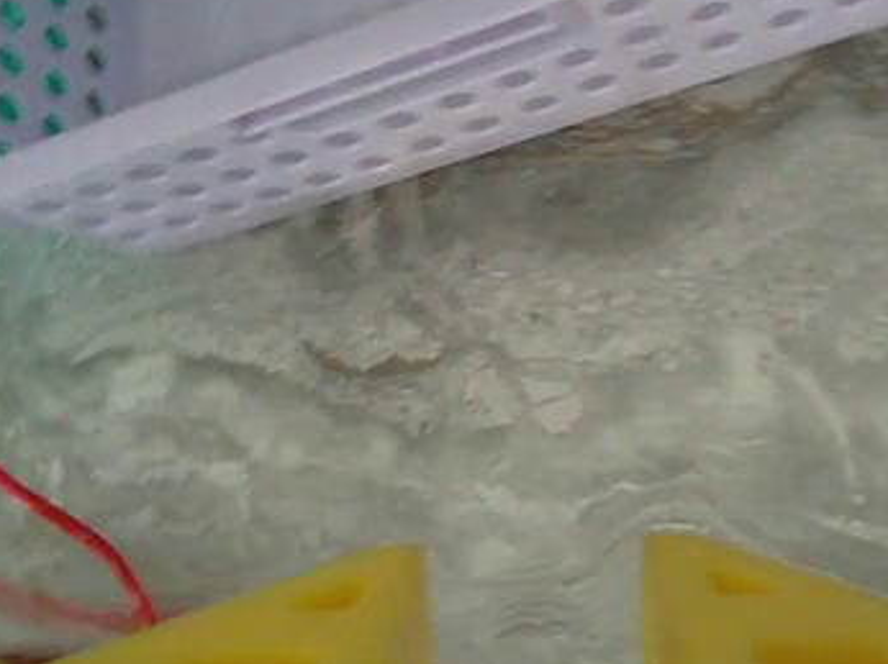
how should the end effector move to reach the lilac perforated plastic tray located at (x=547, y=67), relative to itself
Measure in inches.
right: 0.2 inches, up: 0.3 inches, forward: 5.5 inches
